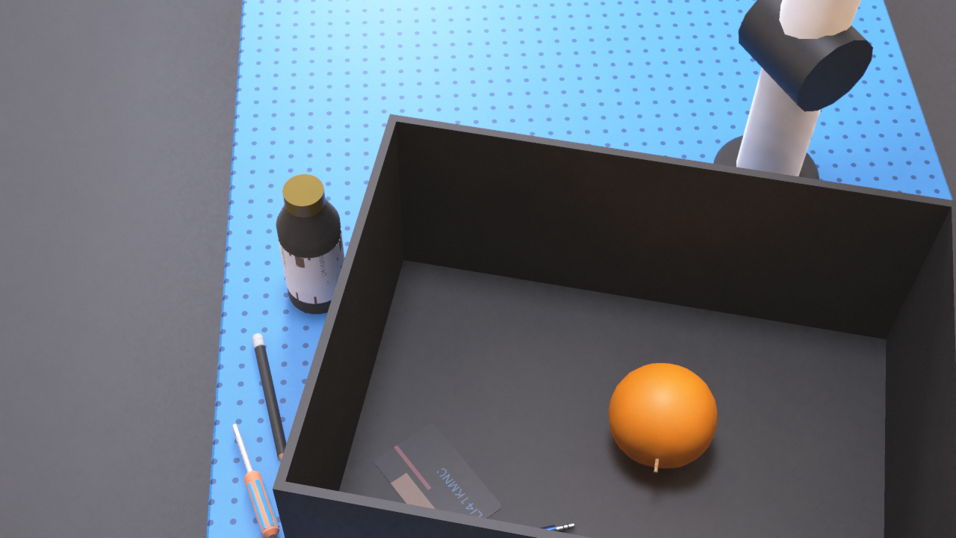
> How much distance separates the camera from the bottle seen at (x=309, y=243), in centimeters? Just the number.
96.2
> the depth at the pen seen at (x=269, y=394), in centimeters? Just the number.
98.1
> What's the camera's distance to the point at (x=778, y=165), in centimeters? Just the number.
103.9
